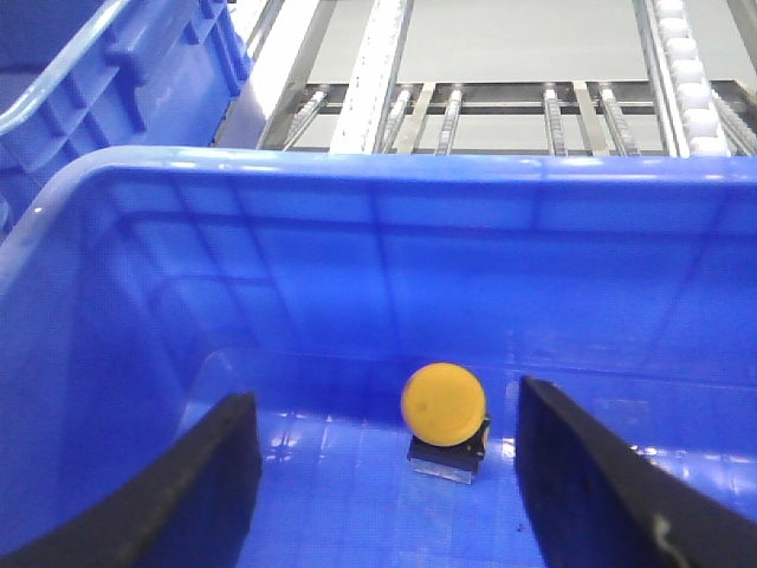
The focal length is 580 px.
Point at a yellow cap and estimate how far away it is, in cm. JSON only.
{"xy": [442, 397], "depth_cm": 26.7}
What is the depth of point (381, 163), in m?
0.247
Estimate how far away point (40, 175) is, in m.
0.324
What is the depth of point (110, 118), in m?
0.378
